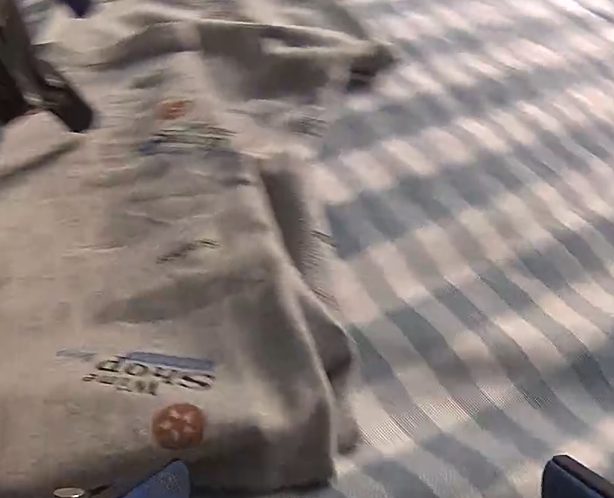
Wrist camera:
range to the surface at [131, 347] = 20 centimeters
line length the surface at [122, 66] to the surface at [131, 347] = 22 centimeters
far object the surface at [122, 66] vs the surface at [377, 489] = the surface at [122, 66]
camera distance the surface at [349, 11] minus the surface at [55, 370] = 17 centimeters
